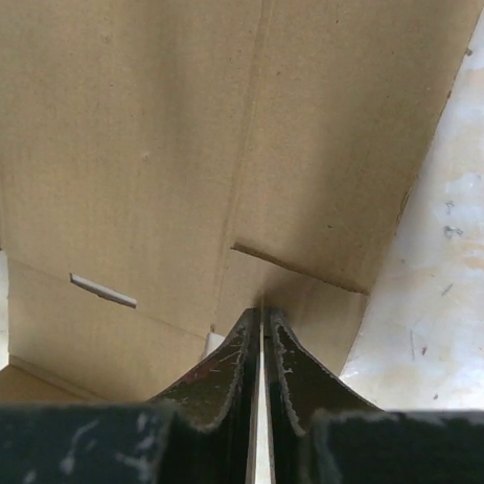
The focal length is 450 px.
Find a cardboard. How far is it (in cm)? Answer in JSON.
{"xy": [322, 307], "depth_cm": 14.4}
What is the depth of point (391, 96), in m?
0.111
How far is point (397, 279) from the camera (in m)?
0.134
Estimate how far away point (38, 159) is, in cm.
15.4
